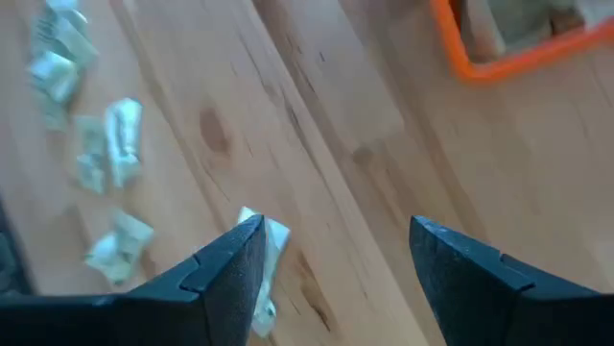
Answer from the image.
Figure out whether the orange bin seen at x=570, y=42 lies left or right of the hand.
[A] right [B] left
-> [A] right
Please tell me the depth of the orange bin as seen from the camera.
[A] 8 inches [B] 4 inches [C] 16 inches
-> [B] 4 inches
In image space from the wrist cam, does the gripper go up or down toward the orange bin?
[A] down [B] up
-> [B] up
